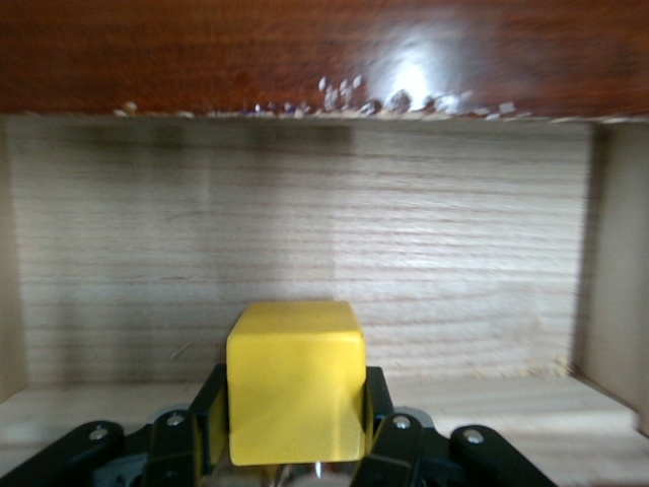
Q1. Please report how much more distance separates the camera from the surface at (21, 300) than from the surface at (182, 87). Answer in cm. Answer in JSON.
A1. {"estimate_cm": 9.0}

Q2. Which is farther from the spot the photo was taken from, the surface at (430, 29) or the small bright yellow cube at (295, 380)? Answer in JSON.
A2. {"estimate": "small bright yellow cube at (295, 380)"}

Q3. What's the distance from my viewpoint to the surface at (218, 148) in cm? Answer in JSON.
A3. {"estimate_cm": 19.8}

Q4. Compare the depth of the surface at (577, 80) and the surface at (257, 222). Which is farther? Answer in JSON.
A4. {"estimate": "surface at (257, 222)"}

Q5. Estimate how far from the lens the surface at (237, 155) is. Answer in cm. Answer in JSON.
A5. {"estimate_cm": 19.9}

